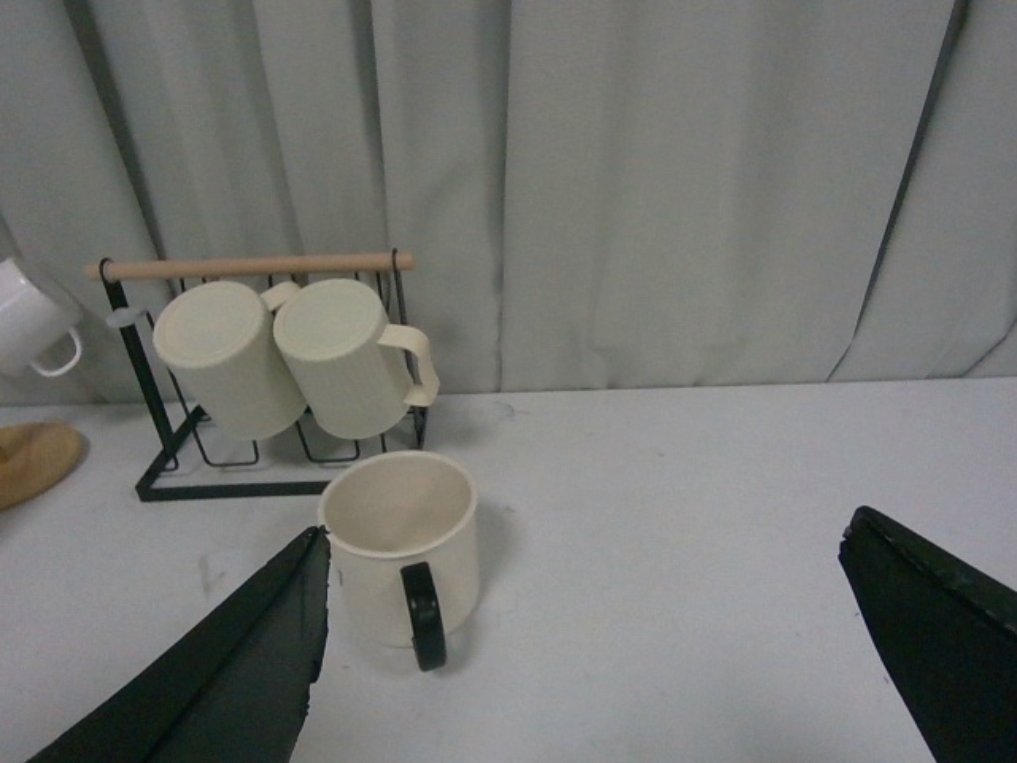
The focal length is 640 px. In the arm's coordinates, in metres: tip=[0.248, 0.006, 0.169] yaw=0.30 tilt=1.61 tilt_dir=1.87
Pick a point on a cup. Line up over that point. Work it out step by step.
Cup: at (398, 515)
Going straight down, the gripper lands: below the image
Gap right in the image ≈ -0.091 m
Gap up in the image ≈ 0.269 m
Image right, in the arm's axes = (cos(yaw), sin(yaw)) = (cos(0.30), sin(0.30)) = (0.955, 0.296)
Image up, in the arm's axes = (-sin(yaw), cos(yaw)) = (-0.296, 0.955)
Move = gap right · image right + gap up · image up = -0.091 · (0.955, 0.296) + 0.269 · (-0.296, 0.955) = (-0.167, 0.230) m
Goal = tip + move = (0.248, 0.006) + (-0.167, 0.230) = (0.081, 0.236) m
Length of the move = √((-0.167)² + 0.230²) = 0.284 m
Lined up before the move (within 0.02 m)? 0.284 ≥ 0.02, so no
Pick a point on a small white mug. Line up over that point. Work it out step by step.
Small white mug: at (340, 345)
Going straight down, the gripper lands: below the image
Gap right in the image ≈ -0.120 m
Gap up in the image ≈ 0.297 m
Image right, in the arm's axes = (cos(yaw), sin(yaw)) = (cos(0.30), sin(0.30)) = (0.955, 0.296)
Image up, in the arm's axes = (-sin(yaw), cos(yaw)) = (-0.296, 0.955)
Move = gap right · image right + gap up · image up = -0.120 · (0.955, 0.296) + 0.297 · (-0.296, 0.955) = (-0.203, 0.248) m
Goal = tip + move = (0.248, 0.006) + (-0.203, 0.248) = (0.045, 0.254) m
Length of the move = √((-0.203)² + 0.248²) = 0.320 m
Lined up before the move (within 0.02 m)? 0.320 ≥ 0.02, so no
